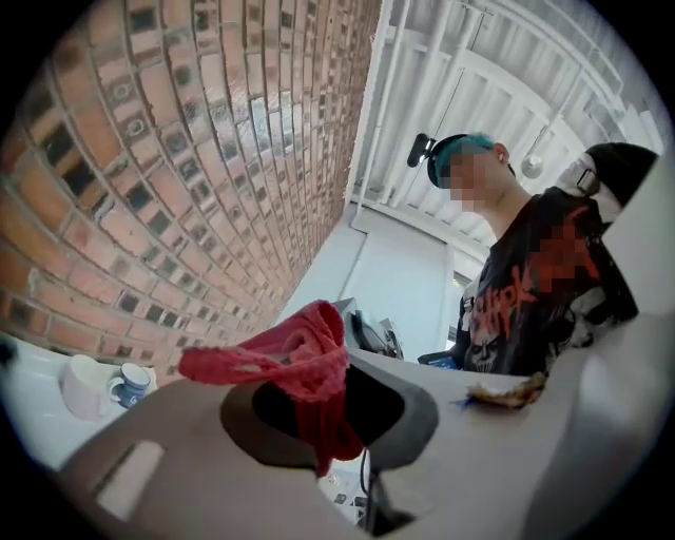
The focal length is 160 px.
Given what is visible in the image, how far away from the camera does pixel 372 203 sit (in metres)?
1.625

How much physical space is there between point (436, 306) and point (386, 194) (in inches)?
47.34

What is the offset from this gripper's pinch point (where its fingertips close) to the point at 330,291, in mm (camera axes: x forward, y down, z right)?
(1210, 147, -96)

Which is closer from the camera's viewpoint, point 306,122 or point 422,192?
point 306,122

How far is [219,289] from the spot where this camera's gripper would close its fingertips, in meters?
0.571

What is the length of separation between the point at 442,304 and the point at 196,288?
1735 millimetres

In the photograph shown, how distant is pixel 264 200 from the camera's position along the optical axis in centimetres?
52.2

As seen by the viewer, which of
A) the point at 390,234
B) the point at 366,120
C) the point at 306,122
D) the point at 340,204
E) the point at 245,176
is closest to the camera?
the point at 245,176

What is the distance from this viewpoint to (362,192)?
1.465 m

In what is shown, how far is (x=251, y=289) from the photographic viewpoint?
678 millimetres

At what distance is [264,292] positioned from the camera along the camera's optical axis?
0.806 meters

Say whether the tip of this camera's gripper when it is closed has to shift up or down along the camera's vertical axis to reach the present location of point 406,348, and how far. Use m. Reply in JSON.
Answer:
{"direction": "down", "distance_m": 0.596}

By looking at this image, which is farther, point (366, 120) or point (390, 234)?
point (390, 234)

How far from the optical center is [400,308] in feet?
4.282

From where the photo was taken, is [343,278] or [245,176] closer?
[245,176]

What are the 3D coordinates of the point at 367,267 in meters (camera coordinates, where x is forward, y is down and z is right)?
(1.464, -0.004, 0.245)

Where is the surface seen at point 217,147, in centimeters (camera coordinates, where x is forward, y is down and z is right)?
(26.5, -28.6, -29.2)

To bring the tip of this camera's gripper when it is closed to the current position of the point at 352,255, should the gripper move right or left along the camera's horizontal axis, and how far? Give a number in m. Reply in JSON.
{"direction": "right", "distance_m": 0.104}

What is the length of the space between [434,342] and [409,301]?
0.420 meters

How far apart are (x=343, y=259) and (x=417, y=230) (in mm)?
1026

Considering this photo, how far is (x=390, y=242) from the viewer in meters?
1.648

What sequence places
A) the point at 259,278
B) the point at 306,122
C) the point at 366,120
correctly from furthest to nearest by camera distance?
1. the point at 366,120
2. the point at 259,278
3. the point at 306,122

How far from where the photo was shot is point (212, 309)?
470mm

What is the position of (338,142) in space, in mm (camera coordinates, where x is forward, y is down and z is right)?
(818, -757, -19)

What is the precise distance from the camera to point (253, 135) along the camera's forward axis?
336mm

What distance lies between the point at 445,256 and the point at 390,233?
27.90 inches

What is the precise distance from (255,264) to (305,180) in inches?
18.29
